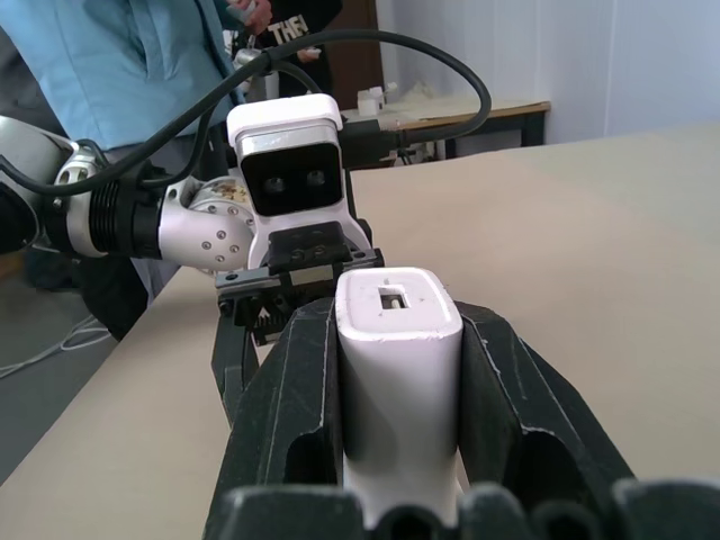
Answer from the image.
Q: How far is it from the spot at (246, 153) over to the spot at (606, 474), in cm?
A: about 15.4 centimetres
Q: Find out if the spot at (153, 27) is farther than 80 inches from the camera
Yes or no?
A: no
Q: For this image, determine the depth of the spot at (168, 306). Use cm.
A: about 32.0 centimetres
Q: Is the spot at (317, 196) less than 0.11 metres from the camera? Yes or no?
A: no
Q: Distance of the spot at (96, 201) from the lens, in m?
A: about 0.273 metres
